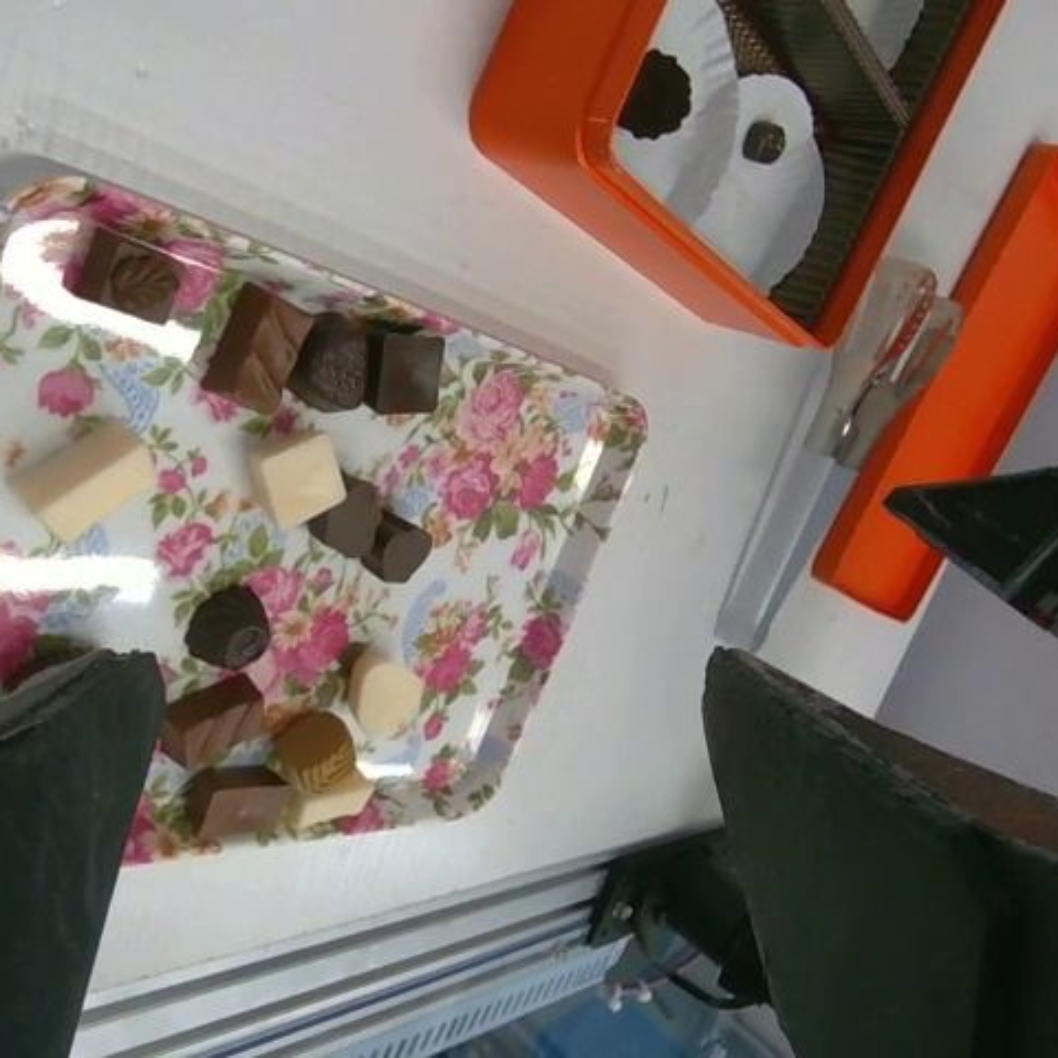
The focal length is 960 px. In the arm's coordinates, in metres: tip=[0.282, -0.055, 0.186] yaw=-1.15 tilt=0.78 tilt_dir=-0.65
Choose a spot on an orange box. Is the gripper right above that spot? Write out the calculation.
Orange box: pixel (565, 56)
Spot straight below the gripper: (28, 370)
Error right in the image ≈ 0.169 m
Error up in the image ≈ 0.071 m
Image right, in the arm's axes = (cos(yaw), sin(yaw)) = (cos(-1.15), sin(-1.15)) = (0.408, -0.913)
Image up, in the arm's axes = (-sin(yaw), cos(yaw)) = (0.913, 0.408)
Move = error right × image right + error up × image up = 0.169 × (0.408, -0.913) + 0.071 × (0.913, 0.408) = (0.134, -0.125) m
Target = tip + move = (0.282, -0.055) + (0.134, -0.125) = (0.416, -0.180) m
Length of the move = √(0.134² + (-0.125)²) = 0.183 m
Lined up (within 0.02 m)? 0.183 ≥ 0.02, so no
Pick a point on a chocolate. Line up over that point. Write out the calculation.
Chocolate: pixel (265, 329)
Spot straight below the gripper: (28, 370)
Error right in the image ≈ 0.066 m
Error up in the image ≈ 0.000 m
Image right, in the arm's axes = (cos(yaw), sin(yaw)) = (cos(-1.15), sin(-1.15)) = (0.408, -0.913)
Image up, in the arm's axes = (-sin(yaw), cos(yaw)) = (0.913, 0.408)
Move = error right × image right + error up × image up = 0.066 × (0.408, -0.913) + 0.000 × (0.913, 0.408) = (0.027, -0.060) m
Target = tip + move = (0.282, -0.055) + (0.027, -0.060) = (0.309, -0.115) m
Length of the move = √(0.027² + (-0.060)²) = 0.066 m
Lined up before the move (within 0.02 m)? 0.066 ≥ 0.02, so no
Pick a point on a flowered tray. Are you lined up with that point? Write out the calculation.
Flowered tray: pixel (499, 468)
Spot straight below the gripper: (28, 370)
Error right in the image ≈ 0.176 m
Error up in the image ≈ -0.086 m
Image right, in the arm's axes = (cos(yaw), sin(yaw)) = (cos(-1.15), sin(-1.15)) = (0.408, -0.913)
Image up, in the arm's axes = (-sin(yaw), cos(yaw)) = (0.913, 0.408)
Move = error right × image right + error up × image up = 0.176 × (0.408, -0.913) + (-0.086) × (0.913, 0.408) = (-0.007, -0.196) m
Target = tip + move = (0.282, -0.055) + (-0.007, -0.196) = (0.275, -0.251) m
Length of the move = √((-0.007)² + (-0.196)²) = 0.196 m
Lined up (within 0.02 m)? 0.196 ≥ 0.02, so no
